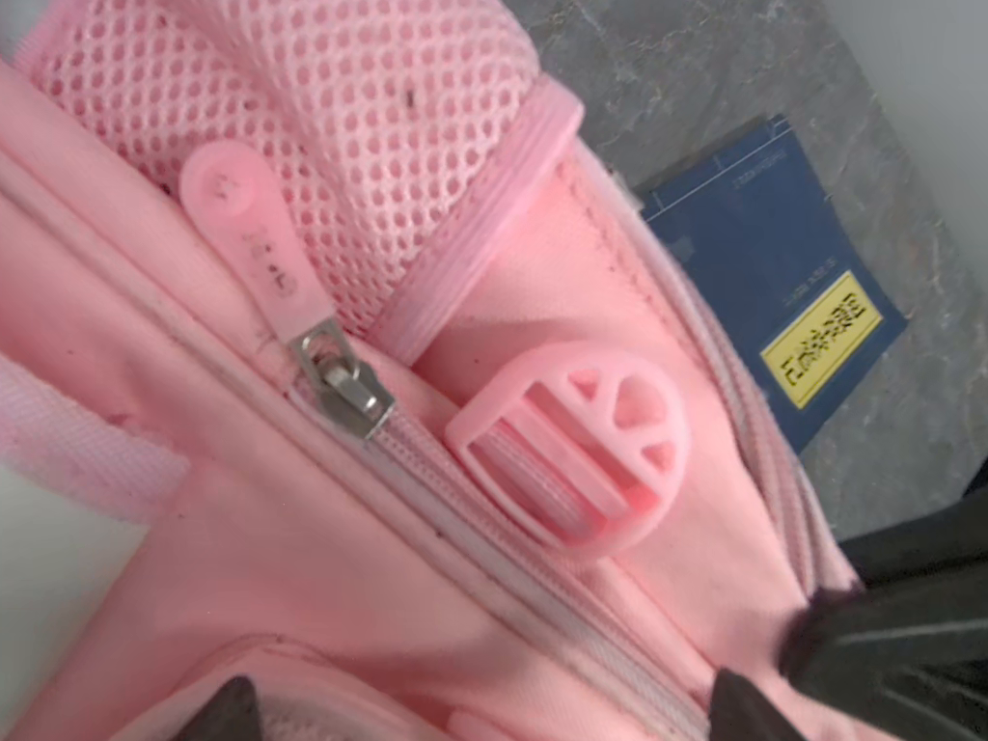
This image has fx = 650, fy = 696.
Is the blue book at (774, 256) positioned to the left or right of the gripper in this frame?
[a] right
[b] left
a
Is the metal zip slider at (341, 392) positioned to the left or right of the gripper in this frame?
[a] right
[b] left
b
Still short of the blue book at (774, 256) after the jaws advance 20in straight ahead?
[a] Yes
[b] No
b
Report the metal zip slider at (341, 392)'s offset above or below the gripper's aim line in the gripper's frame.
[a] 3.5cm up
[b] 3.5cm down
a
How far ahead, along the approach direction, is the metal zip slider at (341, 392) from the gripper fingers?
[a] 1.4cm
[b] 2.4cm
b
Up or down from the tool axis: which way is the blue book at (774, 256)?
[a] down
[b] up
a
